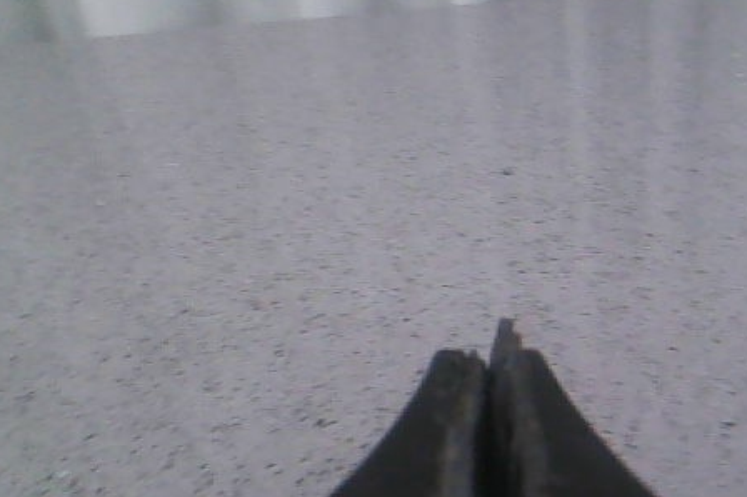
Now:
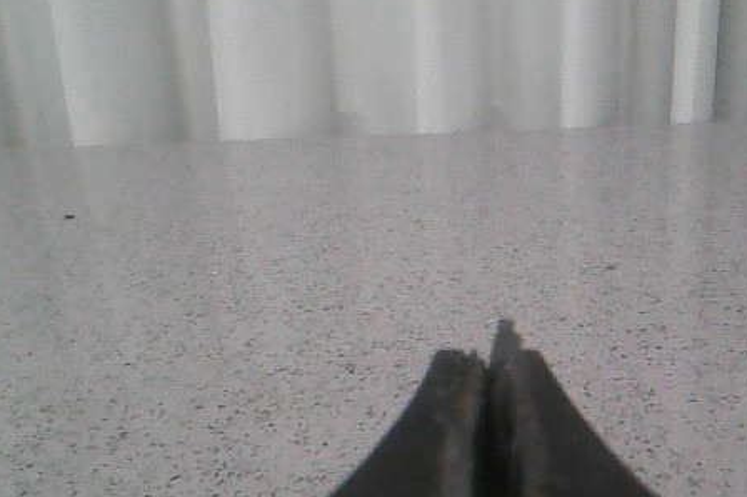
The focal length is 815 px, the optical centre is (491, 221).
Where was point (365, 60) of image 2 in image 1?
out of view
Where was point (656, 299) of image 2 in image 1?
[551, 206]
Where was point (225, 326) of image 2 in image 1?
[117, 268]
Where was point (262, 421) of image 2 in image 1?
[168, 374]
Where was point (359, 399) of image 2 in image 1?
[265, 341]
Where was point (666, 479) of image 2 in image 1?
hidden
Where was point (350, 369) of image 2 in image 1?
[253, 308]
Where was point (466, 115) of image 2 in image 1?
out of view
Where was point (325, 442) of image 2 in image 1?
[235, 392]
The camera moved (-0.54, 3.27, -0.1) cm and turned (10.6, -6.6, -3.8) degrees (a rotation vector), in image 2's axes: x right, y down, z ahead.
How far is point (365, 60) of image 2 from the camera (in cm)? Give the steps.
Same point in image 1: out of view, so can't triangulate
Depth by eye ≈ 73.9 cm
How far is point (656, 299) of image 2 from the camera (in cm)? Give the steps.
Same point in image 1: (551, 206)
Lens distortion: small
Corrected for the turn = (551, 206) rotated by (-10.6, 6.6, 3.8) degrees = (644, 366)
Disparity in y = 366 - 299 = 67 px
Pixels from centre = 366 - 221 = 145 px
Depth = (focal length · move down - pixels from centre · move ahead) / disparity = (815 · 3.27 - 145 · (-0.1)) / 67 = (2665.05 - (-14.5)) / 67 = 2679.55 / 67 = 40.0 cm
